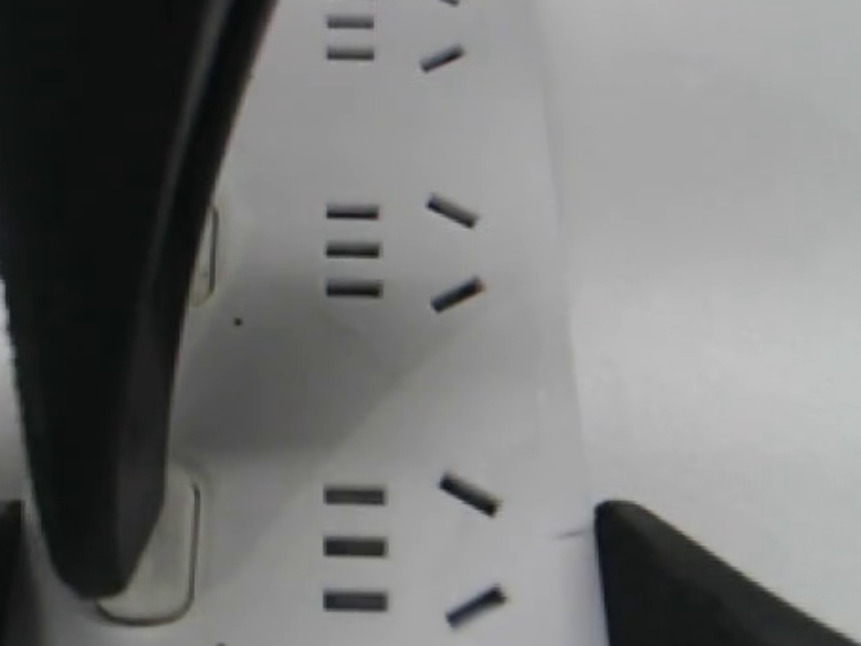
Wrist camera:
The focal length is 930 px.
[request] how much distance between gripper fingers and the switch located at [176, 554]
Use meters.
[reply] 0.021 m.
